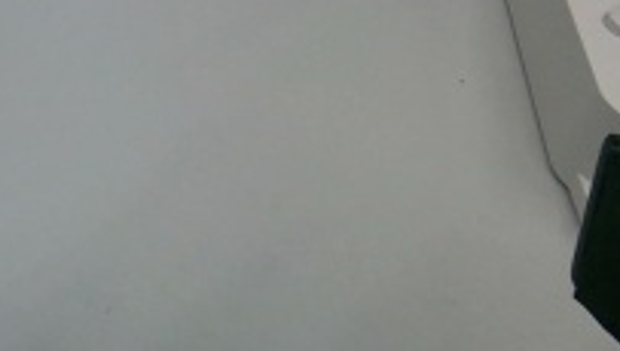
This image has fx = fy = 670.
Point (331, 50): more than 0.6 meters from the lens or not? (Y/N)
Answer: N
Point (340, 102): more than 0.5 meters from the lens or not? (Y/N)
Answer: N
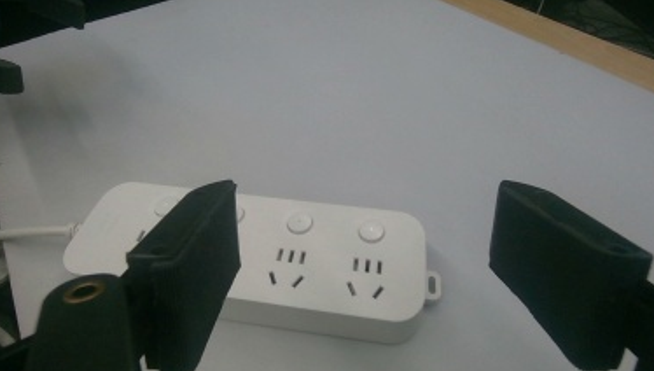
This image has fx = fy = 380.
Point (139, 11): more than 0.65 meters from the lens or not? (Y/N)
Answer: N
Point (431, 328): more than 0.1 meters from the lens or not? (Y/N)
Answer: Y
